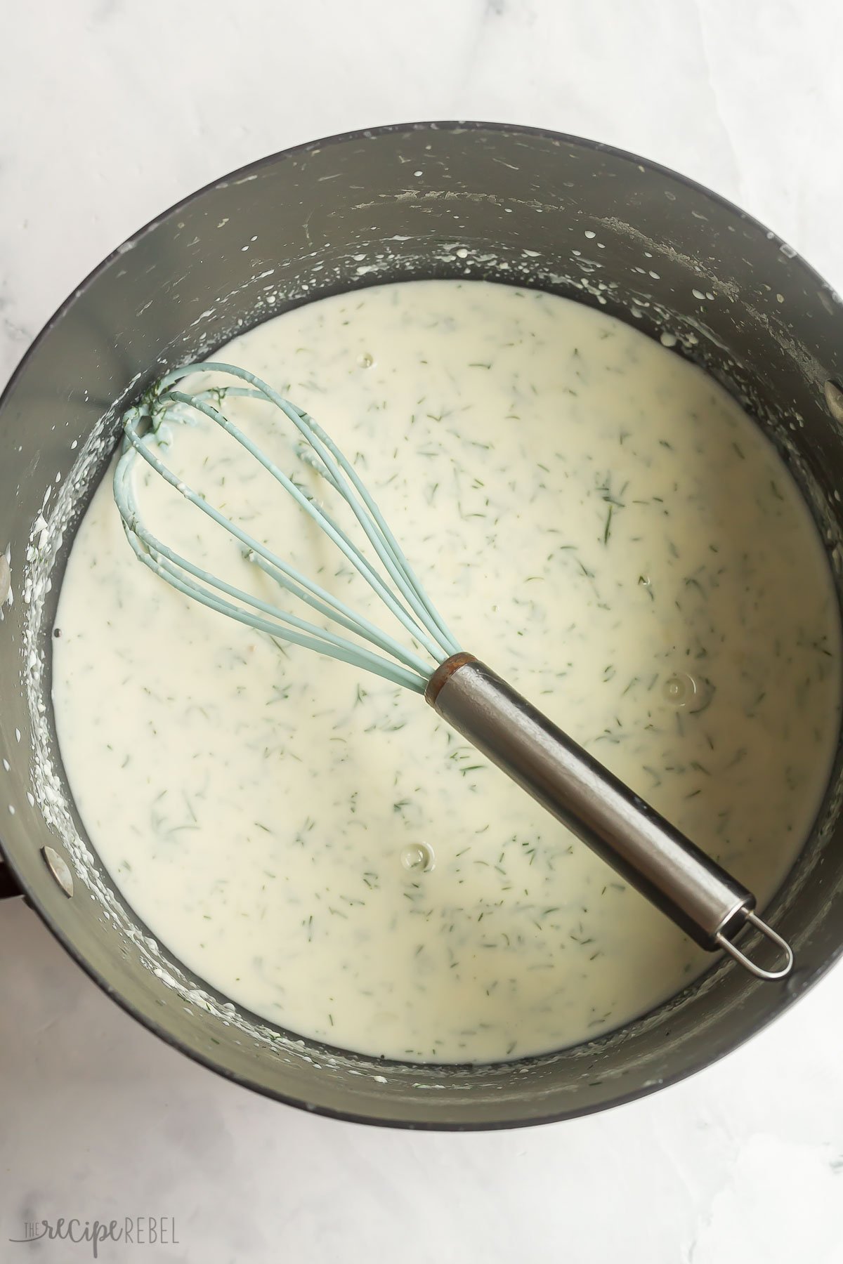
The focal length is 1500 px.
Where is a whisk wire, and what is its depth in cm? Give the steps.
Position in the image: (268, 559)
Opposite edges: (134, 407), (430, 668)
Size in the image = √((430 - 134)² + (668 - 407)²) = 395 px
True size ≈ 12.2 cm
Distance from the camera = focal length · true size / size in the image = 1500 · 12.2 / 395 = 46.3 cm
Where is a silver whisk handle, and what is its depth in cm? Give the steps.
Position in the image: (597, 808)
Opposite edges: (438, 669), (786, 972)
Size in the image = √((786 - 438)² + (972 - 669)²) = 461 px
True size ≈ 12.8 cm
Distance from the camera = focal length · true size / size in the image = 1500 · 12.8 / 461 = 41.6 cm
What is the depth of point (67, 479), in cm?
47.5
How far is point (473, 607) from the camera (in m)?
0.48
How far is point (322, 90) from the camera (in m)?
0.49
